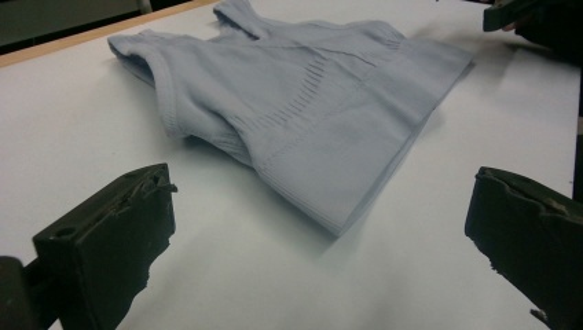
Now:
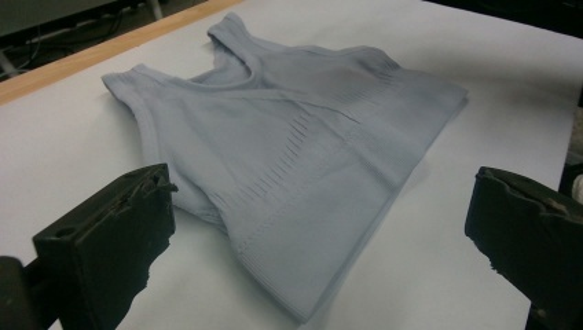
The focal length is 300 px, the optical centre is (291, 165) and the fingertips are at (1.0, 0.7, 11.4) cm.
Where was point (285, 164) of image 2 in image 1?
[303, 99]
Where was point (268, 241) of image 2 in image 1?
[294, 159]
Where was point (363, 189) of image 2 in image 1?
[384, 125]
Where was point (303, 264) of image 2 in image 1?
[331, 183]
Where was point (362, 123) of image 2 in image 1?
[379, 66]
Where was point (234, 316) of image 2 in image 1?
[259, 245]
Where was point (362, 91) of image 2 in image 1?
[372, 51]
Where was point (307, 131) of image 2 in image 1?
[323, 72]
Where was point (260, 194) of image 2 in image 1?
[280, 122]
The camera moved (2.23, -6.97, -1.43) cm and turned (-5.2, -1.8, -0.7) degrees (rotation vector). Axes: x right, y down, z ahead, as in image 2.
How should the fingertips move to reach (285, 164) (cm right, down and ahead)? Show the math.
Same point in image 1: (303, 99)
Lens distortion: small
Without the rotation = (303, 99) rotated by (5.2, 1.8, 0.7) degrees = (314, 70)
Disparity in y = 70 - 164 = -94 px
Pixels from centre = 70 - 165 = -95 px
Depth = (focal length * move down - pixels from centre * move ahead) / disparity = (300 * (-6.97) - (-95) * (-1.43)) / (-94) = (-2091 - 135.85) / (-94) = -2226.85 / (-94) = 23.7 cm
Right of the camera = (x - centre x) * depth / focal length = (285 - 291) * 23.7 / 300 = -0.5 cm
Down from the camera = (y - centre y) * depth / focal length = (164 - 165) * 23.7 / 300 = -0.1 cm
From the fingertips = (right, down, depth) - fingertips = (-0.5, -0.1, 23.7) - (1.0, 0.7, 11.4) = (-1.5, -0.8, 12.3) cm
If I closed now, would that point be between the fingertips? no
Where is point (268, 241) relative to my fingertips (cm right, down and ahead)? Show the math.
Same point in image 1: (294, 159)
Lens distortion: small
Without the rotation = (294, 159) rotated by (5.2, 1.8, 0.7) degrees = (304, 132)
Disparity in y = 132 - 241 = -109 px
Pixels from centre = 132 - 165 = -33 px
Depth = (focal length * move down - pixels from centre * move ahead) / disparity = (300 * (-6.97) - (-33) * (-1.43)) / (-109) = (-2091 - 47.19) / (-109) = -2138.19 / (-109) = 19.6 cm
Right of the camera = (x - centre x) * depth / focal length = (268 - 291) * 19.6 / 300 = -1.5 cm
Down from the camera = (y - centre y) * depth / focal length = (241 - 165) * 19.6 / 300 = 5.0 cm
From the fingertips = (right, down, depth) - fingertips = (-1.5, 5.0, 19.6) - (1.0, 0.7, 11.4) = (-2.5, 4.3, 8.2) cm
If I closed now, would that point be between the fingertips? no
